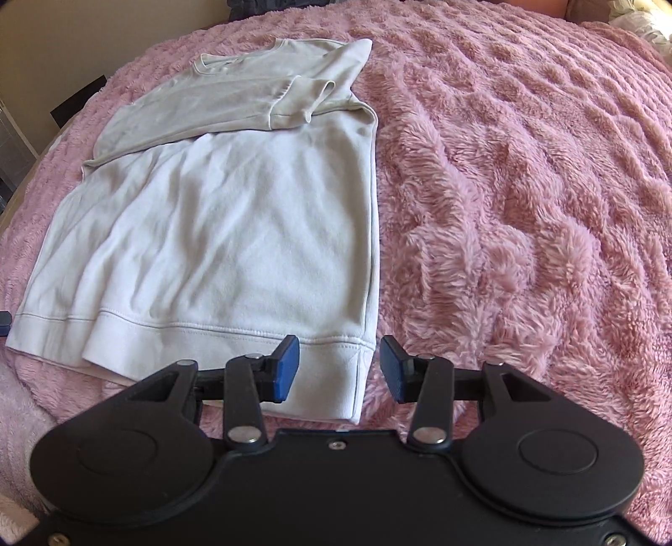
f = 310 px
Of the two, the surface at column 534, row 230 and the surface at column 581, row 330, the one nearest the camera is the surface at column 581, row 330.
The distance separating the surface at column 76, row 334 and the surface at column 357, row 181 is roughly 12 in.
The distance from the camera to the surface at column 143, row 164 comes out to 13 in.
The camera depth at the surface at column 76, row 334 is 9 in.
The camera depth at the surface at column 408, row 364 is 4 in.
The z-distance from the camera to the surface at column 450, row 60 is 15 in.
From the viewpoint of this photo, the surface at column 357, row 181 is 10 in away.
